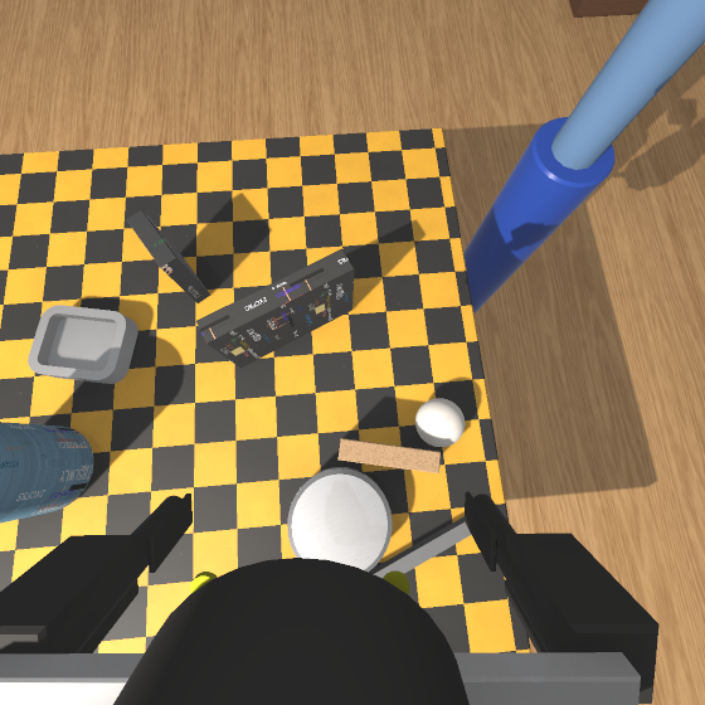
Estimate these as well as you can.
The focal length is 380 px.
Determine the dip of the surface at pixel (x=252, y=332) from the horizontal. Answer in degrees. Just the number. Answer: 90
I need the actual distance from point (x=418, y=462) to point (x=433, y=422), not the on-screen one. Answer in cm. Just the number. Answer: 3.8
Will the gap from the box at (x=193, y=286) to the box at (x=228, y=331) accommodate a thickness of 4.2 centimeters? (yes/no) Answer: Yes
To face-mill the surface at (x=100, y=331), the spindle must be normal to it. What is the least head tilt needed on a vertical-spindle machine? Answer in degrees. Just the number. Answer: 0
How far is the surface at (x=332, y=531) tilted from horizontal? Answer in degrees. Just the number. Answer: 0
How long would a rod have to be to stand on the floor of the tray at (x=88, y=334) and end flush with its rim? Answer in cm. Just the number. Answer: 1.3
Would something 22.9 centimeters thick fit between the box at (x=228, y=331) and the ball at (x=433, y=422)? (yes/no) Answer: No
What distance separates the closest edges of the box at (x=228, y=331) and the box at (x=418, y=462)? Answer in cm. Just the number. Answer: 10.6
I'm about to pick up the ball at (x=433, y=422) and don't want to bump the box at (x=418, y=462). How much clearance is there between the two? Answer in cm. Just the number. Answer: 0.5
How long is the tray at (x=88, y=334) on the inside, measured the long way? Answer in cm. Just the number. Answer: 6.4
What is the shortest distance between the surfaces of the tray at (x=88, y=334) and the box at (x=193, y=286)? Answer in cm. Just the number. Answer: 6.0
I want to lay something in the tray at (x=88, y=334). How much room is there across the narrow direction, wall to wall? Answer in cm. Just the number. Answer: 5.0
